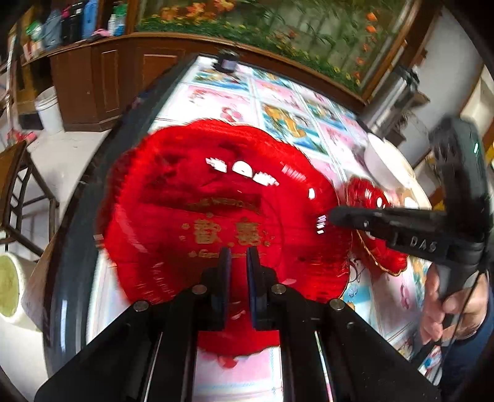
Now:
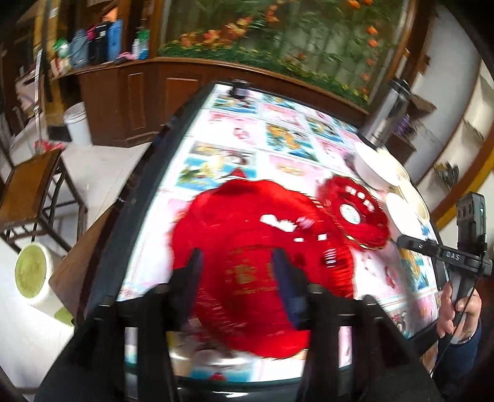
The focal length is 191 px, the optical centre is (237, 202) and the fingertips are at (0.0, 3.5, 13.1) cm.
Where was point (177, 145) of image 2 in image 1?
[149, 124]
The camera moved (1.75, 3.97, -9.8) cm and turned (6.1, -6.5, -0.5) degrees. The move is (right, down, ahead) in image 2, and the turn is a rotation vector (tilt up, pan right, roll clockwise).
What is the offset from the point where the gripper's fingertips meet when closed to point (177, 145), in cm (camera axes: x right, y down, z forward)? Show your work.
Same point in image 1: (149, 124)
Lens distortion: too large to triangulate
Depth ≈ 33.0 cm
Right of the camera ≈ -11.1 cm
Down from the camera ≈ -10.6 cm
Offset = (right, down, depth) − fingertips = (-11.1, -10.6, 33.0) − (0.0, 3.5, 13.1) = (-11.1, -14.1, 19.9) cm
Would the fingertips close on that exact spot? no
